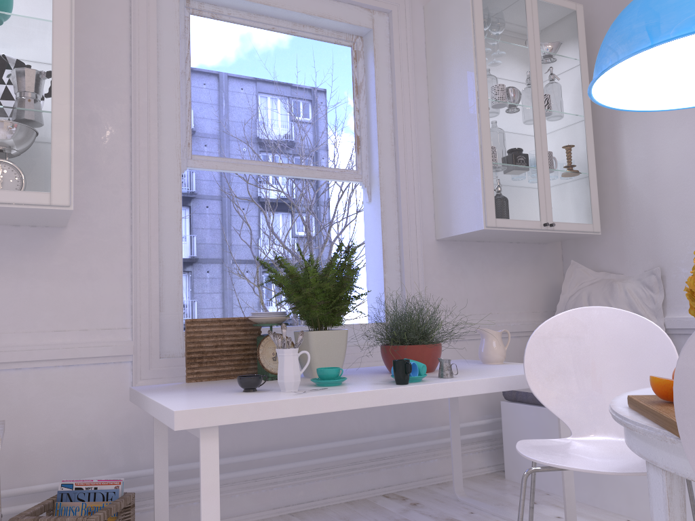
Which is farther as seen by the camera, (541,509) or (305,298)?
(541,509)

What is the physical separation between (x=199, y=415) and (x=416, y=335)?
1024mm

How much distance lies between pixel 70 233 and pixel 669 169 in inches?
112

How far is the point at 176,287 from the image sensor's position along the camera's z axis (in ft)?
8.50

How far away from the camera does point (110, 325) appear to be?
7.92 ft

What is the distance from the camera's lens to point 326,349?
2.21m

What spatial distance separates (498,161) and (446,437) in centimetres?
144

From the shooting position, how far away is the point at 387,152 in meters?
3.18

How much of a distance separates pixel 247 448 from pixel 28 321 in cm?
103

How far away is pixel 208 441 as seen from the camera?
1589 mm

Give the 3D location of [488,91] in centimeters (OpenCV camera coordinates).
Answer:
(70, -83, 298)

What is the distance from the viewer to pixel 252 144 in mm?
2944

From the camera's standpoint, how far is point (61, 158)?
203 centimetres

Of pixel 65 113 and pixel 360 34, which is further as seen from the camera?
pixel 360 34

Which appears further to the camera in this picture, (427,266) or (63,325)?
(427,266)

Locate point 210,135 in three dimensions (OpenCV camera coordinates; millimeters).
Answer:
(-647, -593, 2848)

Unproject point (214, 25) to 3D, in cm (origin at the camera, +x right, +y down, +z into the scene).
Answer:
(-65, -114, 291)

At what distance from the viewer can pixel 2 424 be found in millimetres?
1957

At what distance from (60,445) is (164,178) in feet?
3.76

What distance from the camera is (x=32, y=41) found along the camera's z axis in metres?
2.02

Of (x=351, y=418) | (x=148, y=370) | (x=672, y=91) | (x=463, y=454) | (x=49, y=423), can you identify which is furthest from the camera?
(x=463, y=454)

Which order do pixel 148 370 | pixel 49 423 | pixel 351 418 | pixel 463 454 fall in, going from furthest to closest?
1. pixel 463 454
2. pixel 351 418
3. pixel 148 370
4. pixel 49 423

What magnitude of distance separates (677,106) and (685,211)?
142 centimetres
